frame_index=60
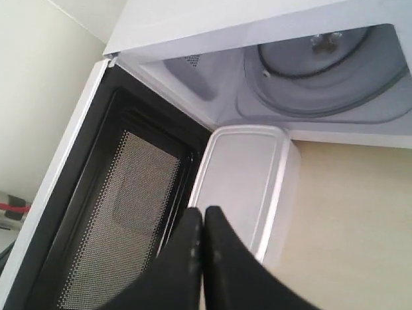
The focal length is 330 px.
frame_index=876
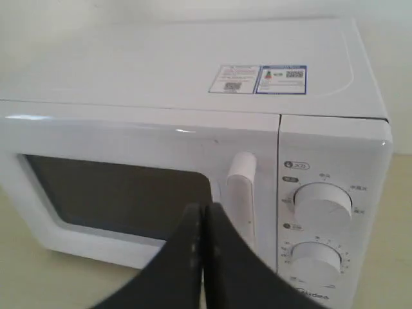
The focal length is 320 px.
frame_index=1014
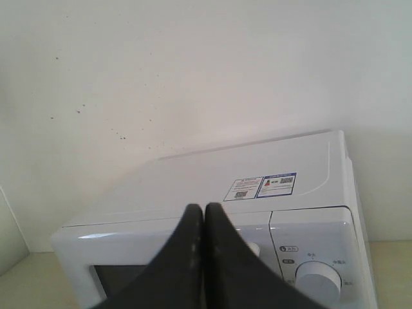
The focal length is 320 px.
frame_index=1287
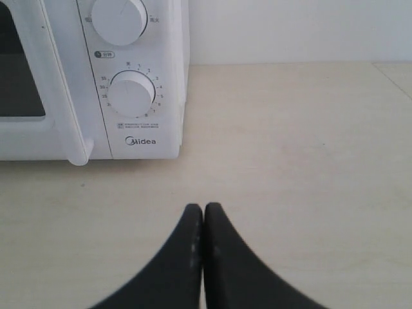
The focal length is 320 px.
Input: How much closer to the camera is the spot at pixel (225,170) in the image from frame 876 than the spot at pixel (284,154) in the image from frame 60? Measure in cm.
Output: 13.5 centimetres
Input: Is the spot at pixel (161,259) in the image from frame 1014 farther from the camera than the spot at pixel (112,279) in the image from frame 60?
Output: no
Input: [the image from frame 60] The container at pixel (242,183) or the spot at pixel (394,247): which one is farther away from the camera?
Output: the container at pixel (242,183)
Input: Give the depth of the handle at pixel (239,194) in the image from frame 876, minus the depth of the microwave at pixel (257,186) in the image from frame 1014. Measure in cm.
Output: -19.1 centimetres
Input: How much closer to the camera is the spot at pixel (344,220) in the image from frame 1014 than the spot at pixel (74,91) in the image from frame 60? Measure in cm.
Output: 66.6 centimetres
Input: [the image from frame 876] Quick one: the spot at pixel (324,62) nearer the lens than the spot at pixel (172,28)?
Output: yes
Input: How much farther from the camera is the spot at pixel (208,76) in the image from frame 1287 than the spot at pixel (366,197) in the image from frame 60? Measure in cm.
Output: 21.8 centimetres
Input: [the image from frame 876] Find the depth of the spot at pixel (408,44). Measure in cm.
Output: approx. 47.5 centimetres
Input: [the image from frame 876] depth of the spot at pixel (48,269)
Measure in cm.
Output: approx. 47.5 centimetres
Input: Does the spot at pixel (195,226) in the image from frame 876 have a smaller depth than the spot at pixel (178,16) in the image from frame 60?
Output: yes
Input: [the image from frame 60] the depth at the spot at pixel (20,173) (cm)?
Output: approx. 95.5 centimetres
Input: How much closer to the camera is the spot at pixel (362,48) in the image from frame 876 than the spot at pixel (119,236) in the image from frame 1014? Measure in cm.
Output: 8.0 centimetres
